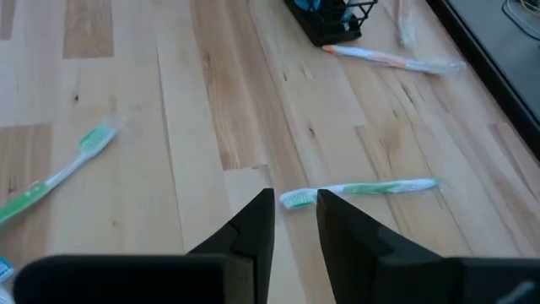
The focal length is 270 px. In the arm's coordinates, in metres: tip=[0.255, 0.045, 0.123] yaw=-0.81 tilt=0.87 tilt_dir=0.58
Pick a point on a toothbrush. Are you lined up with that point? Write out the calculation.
Toothbrush: pixel (297, 198)
Going straight down, the gripper lands at: (249, 251)
Offset right in the picture: about 0.040 m
Offset up in the picture: about 0.045 m
Picture right, in the arm's axes = (cos(yaw), sin(yaw)) = (cos(-0.81), sin(-0.81)) = (0.689, -0.724)
Picture up, in the arm's axes = (-sin(yaw), cos(yaw)) = (0.724, 0.689)
Move = offset right * picture right + offset up * picture up = 0.040 * (0.689, -0.724) + 0.045 * (0.724, 0.689) = (0.060, 0.002) m
Goal = tip + move = (0.255, 0.045) + (0.060, 0.002) = (0.315, 0.047) m
Distance to move = sqrt(0.060^2 + 0.002^2) = 0.060 m
Lined up (within 0.02 m)? 0.060 >= 0.02, so no
